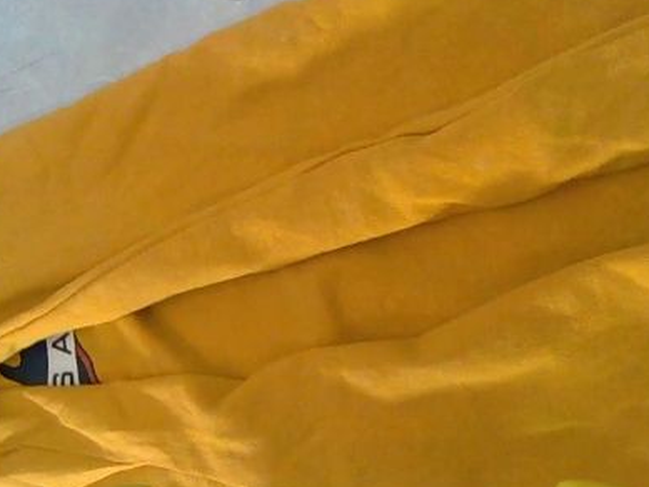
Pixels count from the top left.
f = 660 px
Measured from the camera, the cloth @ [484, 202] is 18.4cm away.
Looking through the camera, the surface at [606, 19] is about 17.5cm away.
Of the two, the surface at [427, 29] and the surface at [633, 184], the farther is the surface at [427, 29].
